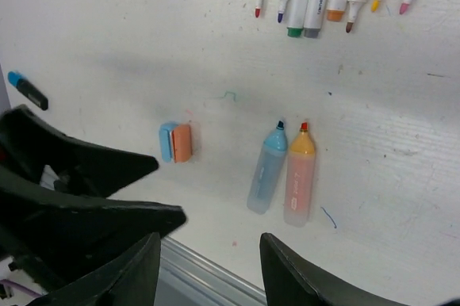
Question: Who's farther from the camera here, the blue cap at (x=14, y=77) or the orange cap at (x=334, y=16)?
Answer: the blue cap

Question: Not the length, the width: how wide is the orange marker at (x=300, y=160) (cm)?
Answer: 2.3 centimeters

